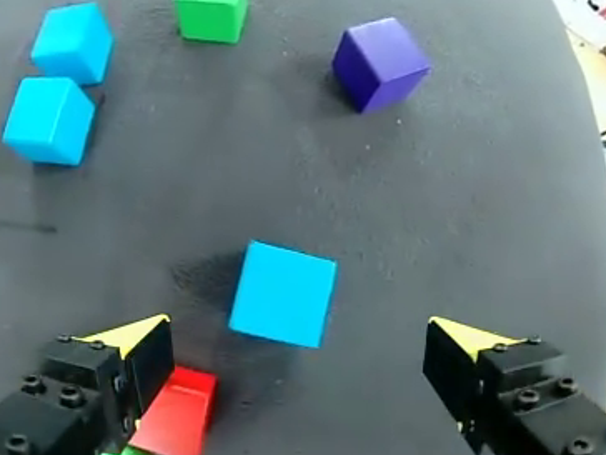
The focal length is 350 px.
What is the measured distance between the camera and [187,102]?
0.15 m

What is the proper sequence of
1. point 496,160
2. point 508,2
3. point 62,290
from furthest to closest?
point 508,2 > point 496,160 > point 62,290

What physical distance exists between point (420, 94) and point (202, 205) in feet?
0.41

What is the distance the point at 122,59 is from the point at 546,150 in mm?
253

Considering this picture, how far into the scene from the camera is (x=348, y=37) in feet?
0.44

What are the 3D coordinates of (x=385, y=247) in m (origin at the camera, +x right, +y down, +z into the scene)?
(0.036, 0.009, 0.153)

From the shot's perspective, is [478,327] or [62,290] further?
[478,327]

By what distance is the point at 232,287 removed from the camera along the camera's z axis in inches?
5.54

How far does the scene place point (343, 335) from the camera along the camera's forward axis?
0.473 ft

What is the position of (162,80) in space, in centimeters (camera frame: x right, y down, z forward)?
(-6.8, -7.0, 14.9)

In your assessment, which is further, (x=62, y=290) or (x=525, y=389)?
(x=62, y=290)

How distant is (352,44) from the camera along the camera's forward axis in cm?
13.5

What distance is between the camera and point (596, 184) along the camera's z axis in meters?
0.18

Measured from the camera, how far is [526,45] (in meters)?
0.19

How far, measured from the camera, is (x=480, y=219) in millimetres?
163

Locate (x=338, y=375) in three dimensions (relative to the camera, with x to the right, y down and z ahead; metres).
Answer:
(0.015, 0.064, 0.141)

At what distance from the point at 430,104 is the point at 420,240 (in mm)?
73

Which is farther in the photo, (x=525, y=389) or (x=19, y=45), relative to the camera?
(x=19, y=45)

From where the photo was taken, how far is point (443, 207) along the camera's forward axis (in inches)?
6.31

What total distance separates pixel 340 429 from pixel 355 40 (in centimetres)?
16.9

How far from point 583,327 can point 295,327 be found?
0.628 feet

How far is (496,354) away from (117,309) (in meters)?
0.14

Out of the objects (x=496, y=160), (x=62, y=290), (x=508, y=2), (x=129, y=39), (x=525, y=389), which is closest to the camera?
(x=525, y=389)
